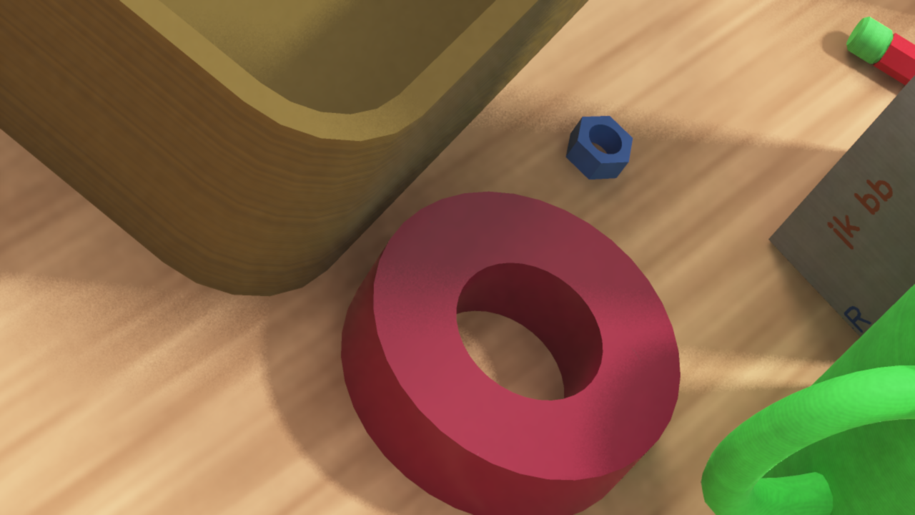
In this photo, does the nut at (605, 139) lie less than 20 centimetres from the point the shot was taken from? (Y/N) Answer: N
What's the range from the camera to point (792, 316)? A rough figure will do. Answer: 48 centimetres
I want to know how far point (517, 204) is from the camera. A rough figure will do. Answer: 44 centimetres
Quick check: how far is the nut at (605, 139) from point (232, 56)? A rough figure will do. Answer: 9 centimetres
Is it point (210, 146) or point (232, 56) that's farther from the camera? Answer: point (232, 56)
